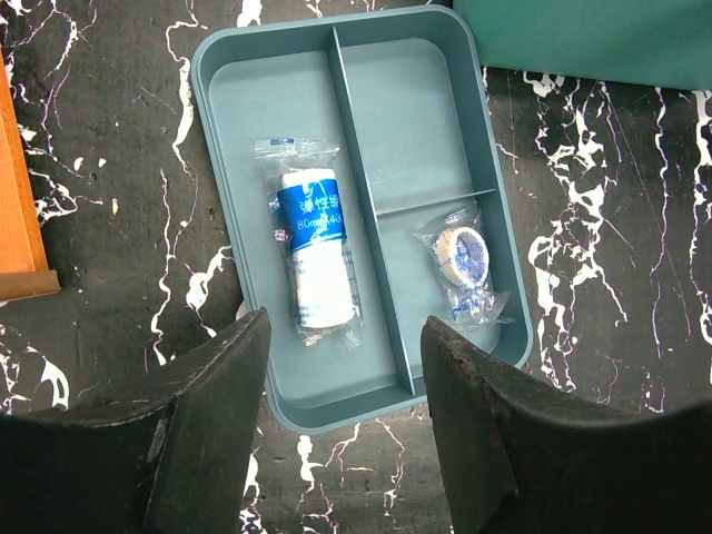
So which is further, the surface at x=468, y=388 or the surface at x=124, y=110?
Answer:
the surface at x=124, y=110
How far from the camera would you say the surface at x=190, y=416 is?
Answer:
7.9 cm
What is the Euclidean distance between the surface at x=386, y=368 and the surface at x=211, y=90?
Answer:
19.0 cm
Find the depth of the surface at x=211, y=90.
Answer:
24.2 cm
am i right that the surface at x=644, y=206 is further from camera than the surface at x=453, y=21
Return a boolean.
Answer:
true
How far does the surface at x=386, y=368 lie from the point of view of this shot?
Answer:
26.5 cm
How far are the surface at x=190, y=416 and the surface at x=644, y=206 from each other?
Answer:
33.2 cm
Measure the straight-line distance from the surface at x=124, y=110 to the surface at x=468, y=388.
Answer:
23.5 cm
